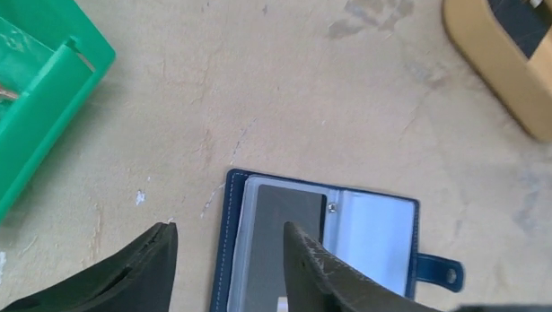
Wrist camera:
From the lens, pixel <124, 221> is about 0.221 metres away.
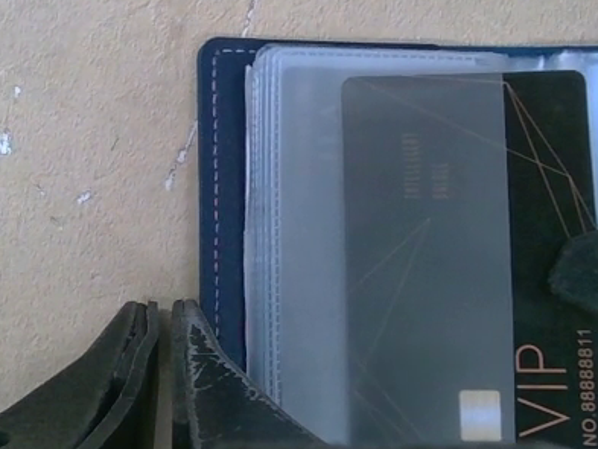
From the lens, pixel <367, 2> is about 0.160 metres away.
